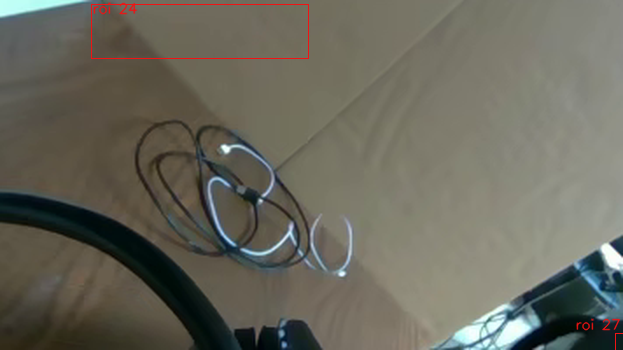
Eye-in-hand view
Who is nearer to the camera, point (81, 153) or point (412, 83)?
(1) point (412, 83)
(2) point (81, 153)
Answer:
2
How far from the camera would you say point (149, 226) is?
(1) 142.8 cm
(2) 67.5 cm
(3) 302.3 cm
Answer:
2
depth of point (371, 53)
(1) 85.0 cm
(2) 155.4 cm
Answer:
1
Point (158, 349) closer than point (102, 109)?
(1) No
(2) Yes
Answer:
2
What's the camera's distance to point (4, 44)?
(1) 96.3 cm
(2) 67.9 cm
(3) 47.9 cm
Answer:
2
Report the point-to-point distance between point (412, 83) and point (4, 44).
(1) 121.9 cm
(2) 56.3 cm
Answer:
2
